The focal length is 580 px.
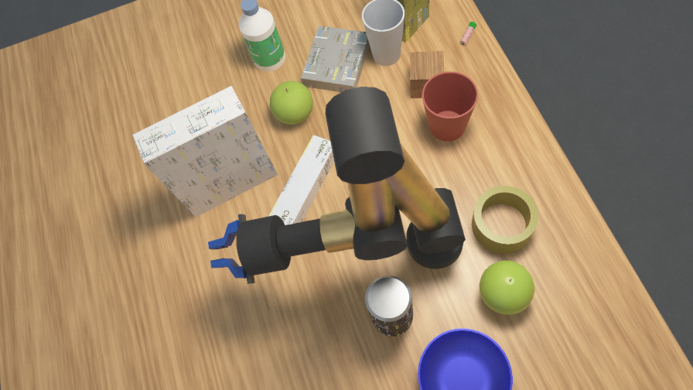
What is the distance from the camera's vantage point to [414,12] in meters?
1.083

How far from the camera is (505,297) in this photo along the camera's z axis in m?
0.842

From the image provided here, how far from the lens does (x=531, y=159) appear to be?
999 mm

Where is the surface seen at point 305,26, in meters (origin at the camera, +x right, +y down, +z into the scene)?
(-0.083, -0.342, 1.176)

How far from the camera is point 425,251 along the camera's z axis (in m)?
0.870

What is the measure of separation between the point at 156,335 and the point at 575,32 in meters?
1.653

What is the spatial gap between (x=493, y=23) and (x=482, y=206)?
1.263 m

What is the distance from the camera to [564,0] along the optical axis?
1995 millimetres

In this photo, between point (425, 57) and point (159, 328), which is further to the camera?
point (425, 57)

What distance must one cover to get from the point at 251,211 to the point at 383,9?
438mm

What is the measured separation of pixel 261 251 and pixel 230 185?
0.843 ft

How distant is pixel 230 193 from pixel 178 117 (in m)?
0.198

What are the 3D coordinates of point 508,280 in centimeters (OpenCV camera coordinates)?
(23.7, 12.5, 84.5)

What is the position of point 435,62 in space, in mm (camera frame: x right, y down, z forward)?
(160, -237, 1032)

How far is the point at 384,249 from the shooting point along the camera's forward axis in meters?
0.758

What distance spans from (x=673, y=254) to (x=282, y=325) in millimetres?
1213

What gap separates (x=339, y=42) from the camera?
1115mm

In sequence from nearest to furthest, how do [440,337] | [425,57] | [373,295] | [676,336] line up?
[373,295] → [440,337] → [425,57] → [676,336]

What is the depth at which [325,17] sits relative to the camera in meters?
1.180

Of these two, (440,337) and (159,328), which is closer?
(440,337)

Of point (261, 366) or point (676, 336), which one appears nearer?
point (261, 366)

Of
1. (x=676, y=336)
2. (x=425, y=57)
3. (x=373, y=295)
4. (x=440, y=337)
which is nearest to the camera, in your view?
(x=373, y=295)

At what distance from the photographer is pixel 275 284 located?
964 mm
